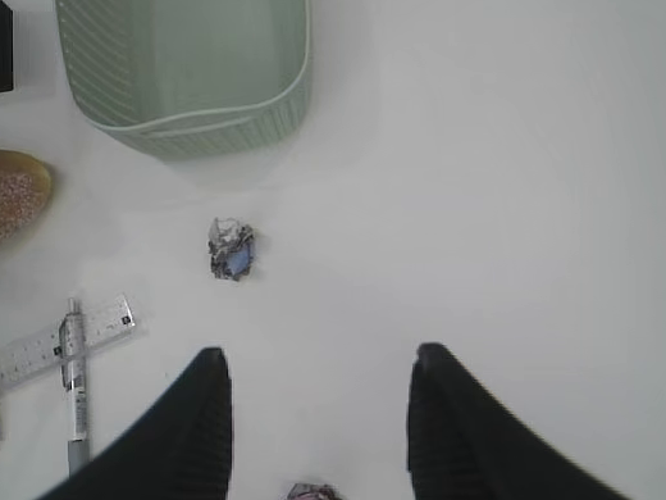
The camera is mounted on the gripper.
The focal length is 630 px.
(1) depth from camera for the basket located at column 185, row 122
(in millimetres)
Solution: around 366 millimetres
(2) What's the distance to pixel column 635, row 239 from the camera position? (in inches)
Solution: around 16.5 inches
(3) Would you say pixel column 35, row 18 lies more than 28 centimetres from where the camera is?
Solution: yes
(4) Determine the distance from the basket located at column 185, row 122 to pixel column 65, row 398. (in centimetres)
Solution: around 20.8 centimetres
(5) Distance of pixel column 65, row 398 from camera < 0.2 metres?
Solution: no
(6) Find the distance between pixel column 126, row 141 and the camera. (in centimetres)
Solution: around 39.2 centimetres
